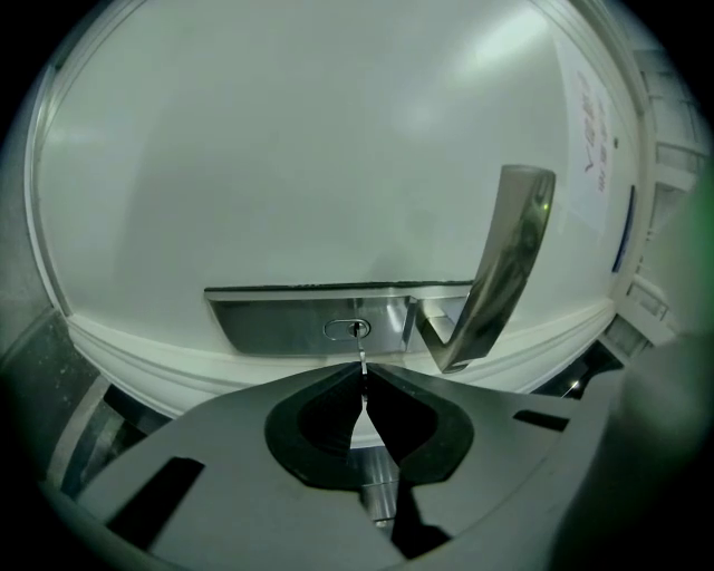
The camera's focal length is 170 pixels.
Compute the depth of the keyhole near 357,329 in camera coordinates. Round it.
around 14 centimeters

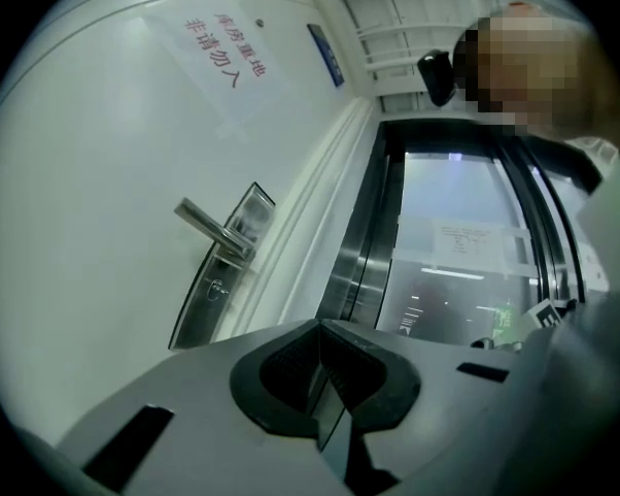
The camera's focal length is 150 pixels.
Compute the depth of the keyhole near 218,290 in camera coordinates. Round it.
around 24 centimeters

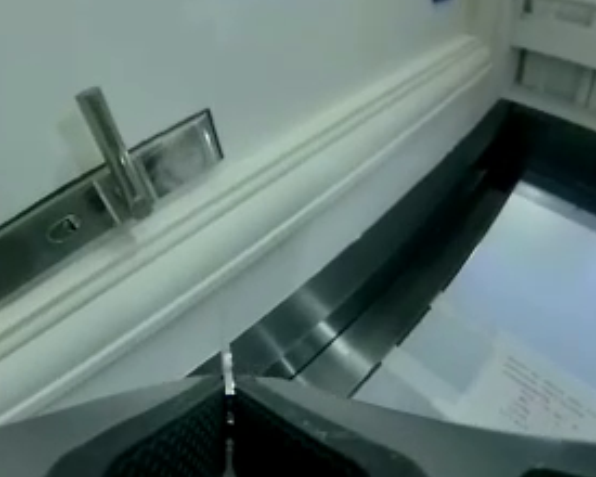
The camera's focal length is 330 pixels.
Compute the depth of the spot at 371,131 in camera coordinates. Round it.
around 55 centimeters

